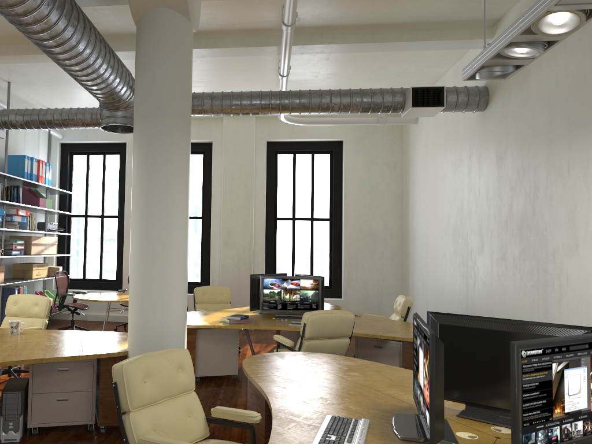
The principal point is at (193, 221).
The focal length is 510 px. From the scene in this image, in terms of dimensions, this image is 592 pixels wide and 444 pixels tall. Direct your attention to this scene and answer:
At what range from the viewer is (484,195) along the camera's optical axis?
6474 millimetres

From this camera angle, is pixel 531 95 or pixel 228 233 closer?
pixel 531 95

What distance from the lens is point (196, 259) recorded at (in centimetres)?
1776

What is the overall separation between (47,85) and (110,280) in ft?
14.9

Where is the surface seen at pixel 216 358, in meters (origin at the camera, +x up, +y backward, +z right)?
(-1.68, -6.34, 0.28)

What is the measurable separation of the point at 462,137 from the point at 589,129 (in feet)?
9.66

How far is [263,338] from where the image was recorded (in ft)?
31.0

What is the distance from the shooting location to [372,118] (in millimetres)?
9554

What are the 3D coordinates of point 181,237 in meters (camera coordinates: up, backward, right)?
(-0.13, -4.43, -0.10)

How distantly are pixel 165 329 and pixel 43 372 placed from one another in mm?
1144

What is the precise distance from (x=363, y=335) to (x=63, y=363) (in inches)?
127

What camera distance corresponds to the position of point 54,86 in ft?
29.7

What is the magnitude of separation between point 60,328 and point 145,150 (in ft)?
19.8

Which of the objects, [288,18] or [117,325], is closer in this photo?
[288,18]

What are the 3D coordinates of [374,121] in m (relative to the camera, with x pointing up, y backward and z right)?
(1.87, -9.54, 3.36)

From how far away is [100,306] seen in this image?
11.2m

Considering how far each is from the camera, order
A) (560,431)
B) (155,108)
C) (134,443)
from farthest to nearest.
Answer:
(155,108) > (134,443) > (560,431)

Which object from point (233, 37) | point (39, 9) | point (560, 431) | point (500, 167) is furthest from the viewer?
point (233, 37)

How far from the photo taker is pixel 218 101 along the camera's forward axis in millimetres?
6871

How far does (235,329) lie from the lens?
643cm

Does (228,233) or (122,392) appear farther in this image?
(228,233)

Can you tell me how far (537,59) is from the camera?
5.24m

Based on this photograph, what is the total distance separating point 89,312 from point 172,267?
7.36m
